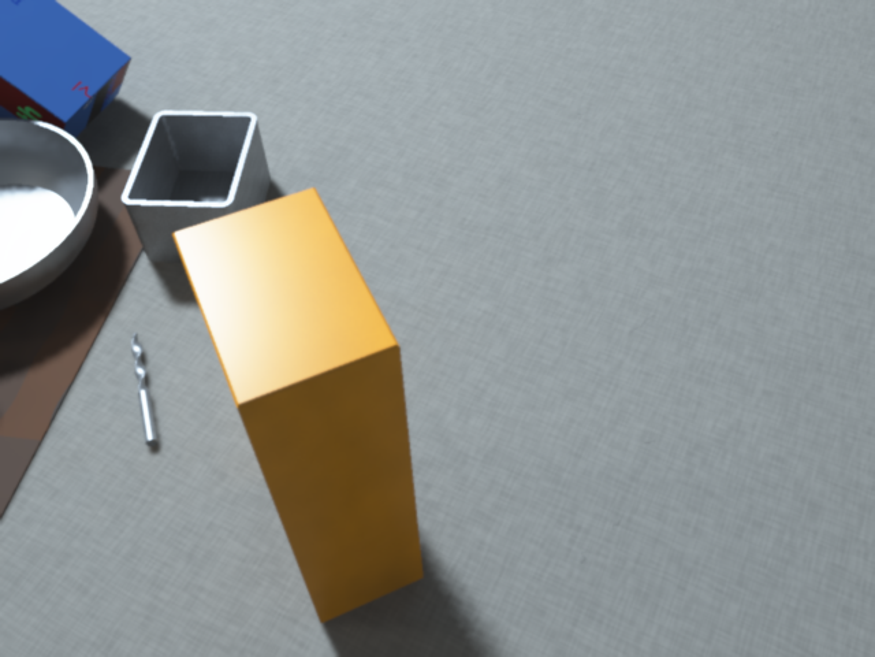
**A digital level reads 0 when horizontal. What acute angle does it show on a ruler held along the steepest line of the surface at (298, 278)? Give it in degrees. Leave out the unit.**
0

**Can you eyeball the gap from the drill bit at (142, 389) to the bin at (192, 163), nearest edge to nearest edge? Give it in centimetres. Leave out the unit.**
5.4

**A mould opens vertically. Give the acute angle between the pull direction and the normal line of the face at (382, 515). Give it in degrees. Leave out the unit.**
90

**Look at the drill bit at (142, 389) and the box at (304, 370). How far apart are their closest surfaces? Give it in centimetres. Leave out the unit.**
6.0

